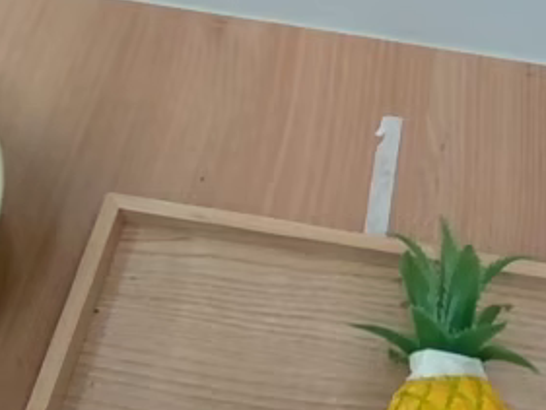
Question: distance camera the spot at (136, 261)
A: 0.093 m B: 0.186 m C: 0.375 m D: 0.046 m
Answer: C: 0.375 m

Question: For this image, determine the depth of the spot at (317, 372).
A: 0.212 m B: 0.133 m C: 0.340 m D: 0.545 m
Answer: C: 0.340 m

Question: From the camera, how far is the spot at (453, 14)?
A: 0.233 m B: 0.430 m
Answer: B: 0.430 m

Question: How much farther off is the spot at (218, 76) than the spot at (348, 341)?
A: 0.058 m B: 0.099 m
Answer: B: 0.099 m

Question: Depth to the spot at (294, 278), please.
A: 0.365 m B: 0.235 m
Answer: A: 0.365 m

Question: Can you tell how far the spot at (109, 12) is from the camera?
A: 0.321 m B: 0.217 m C: 0.473 m
Answer: C: 0.473 m

Question: What's the length of the vector from the spot at (294, 278) to the spot at (136, 261)?
A: 0.106 m B: 0.075 m
Answer: B: 0.075 m

